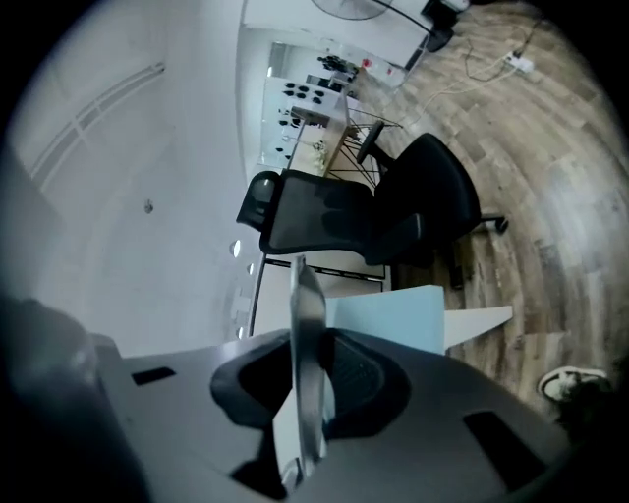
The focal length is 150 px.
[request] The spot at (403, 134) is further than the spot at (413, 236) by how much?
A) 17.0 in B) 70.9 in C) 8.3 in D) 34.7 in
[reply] D
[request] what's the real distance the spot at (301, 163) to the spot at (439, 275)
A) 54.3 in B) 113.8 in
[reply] A
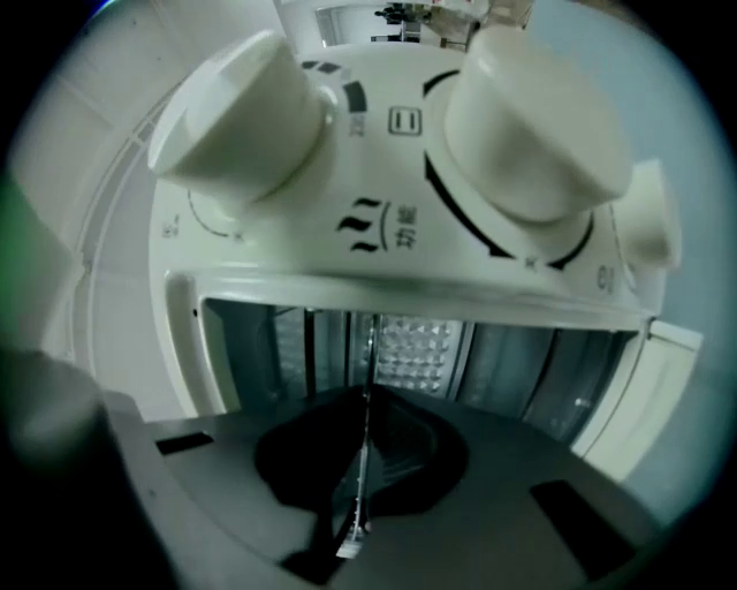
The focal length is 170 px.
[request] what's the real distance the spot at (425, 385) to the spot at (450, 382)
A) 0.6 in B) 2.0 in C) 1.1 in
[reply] B
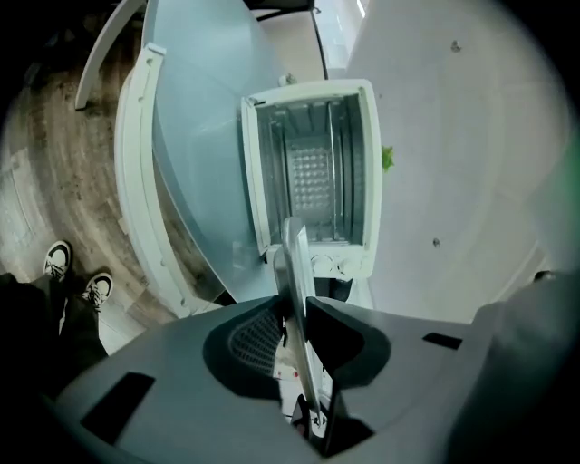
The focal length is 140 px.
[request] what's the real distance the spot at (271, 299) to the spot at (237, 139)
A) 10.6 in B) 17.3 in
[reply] A
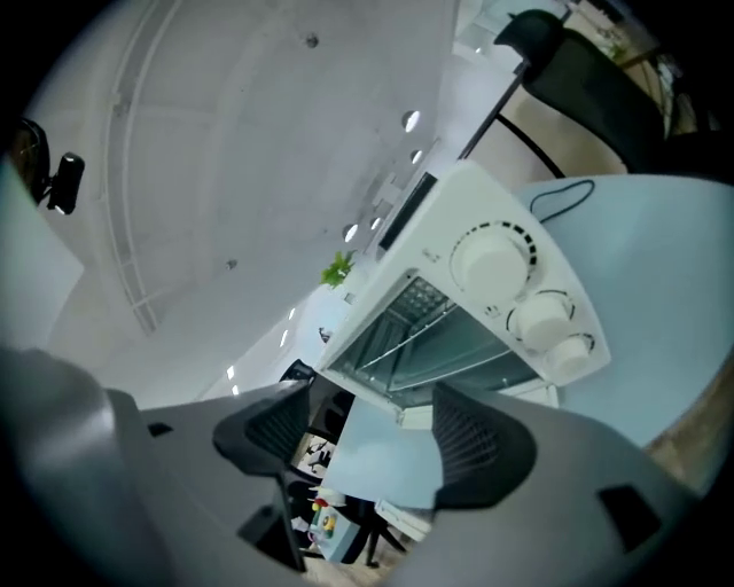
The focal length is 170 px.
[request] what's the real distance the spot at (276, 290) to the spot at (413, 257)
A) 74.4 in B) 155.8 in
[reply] B
